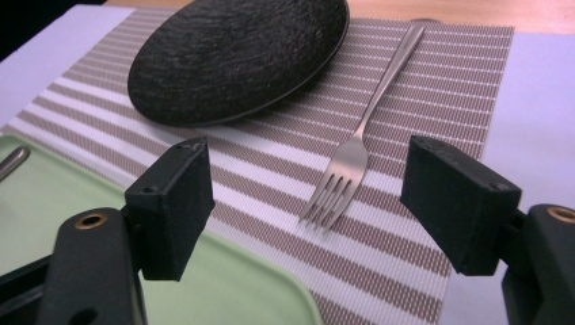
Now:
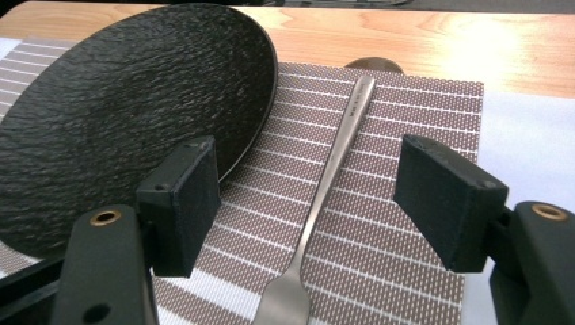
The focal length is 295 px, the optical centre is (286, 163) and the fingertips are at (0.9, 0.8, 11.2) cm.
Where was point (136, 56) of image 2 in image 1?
[233, 12]
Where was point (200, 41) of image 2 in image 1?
[284, 1]
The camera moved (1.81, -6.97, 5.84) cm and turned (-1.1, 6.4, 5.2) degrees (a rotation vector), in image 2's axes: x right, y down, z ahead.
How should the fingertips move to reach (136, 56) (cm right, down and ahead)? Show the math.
In image 1: (233, 12)
Lens distortion: small
Corrected for the turn = (233, 12) rotated by (1.1, -6.4, -5.2) degrees = (183, 7)
Shift in y = 7 − 56 = -49 px
Pixels from centre = 7 − 163 = -156 px
Depth = (focal length × move down − pixels from centre × move ahead) / shift = (295 × (-6.97) − (-156) × 5.84) / (-49) = (-2056.15 − (-911.04)) / (-49) = -1145.11 / (-49) = 23.4 cm
Right of the camera = (x − centre x) × depth / focal length = (136 − 286) × 23.4 / 295 = -11.9 cm
Down from the camera = (y − centre y) × depth / focal length = (56 − 163) × 23.4 / 295 = -8.5 cm
From the fingertips = (right, down, depth) − fingertips = (-11.9, -8.5, 23.4) − (0.9, 0.8, 11.2) = (-12.8, -9.3, 12.2) cm
If I closed now, would that point be between the fingertips? no
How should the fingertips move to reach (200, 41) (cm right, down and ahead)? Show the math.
In image 1: (284, 1)
Lens distortion: small
Corrected for the turn = (284, 1) rotated by (1.1, -6.4, -5.2) degrees = (235, -6)
Shift in y = -6 − 41 = -47 px
Pixels from centre = -6 − 163 = -169 px
Depth = (focal length × move down − pixels from centre × move ahead) / shift = (295 × (-6.97) − (-169) × 5.84) / (-47) = (-2056.15 − (-986.96)) / (-47) = -1069.19 / (-47) = 22.7 cm
Right of the camera = (x − centre x) × depth / focal length = (200 − 286) × 22.7 / 295 = -6.6 cm
Down from the camera = (y − centre y) × depth / focal length = (41 − 163) × 22.7 / 295 = -9.4 cm
From the fingertips = (right, down, depth) − fingertips = (-6.6, -9.4, 22.7) − (0.9, 0.8, 11.2) = (-7.5, -10.2, 11.5) cm
If I closed now, would that point be between the fingertips? no
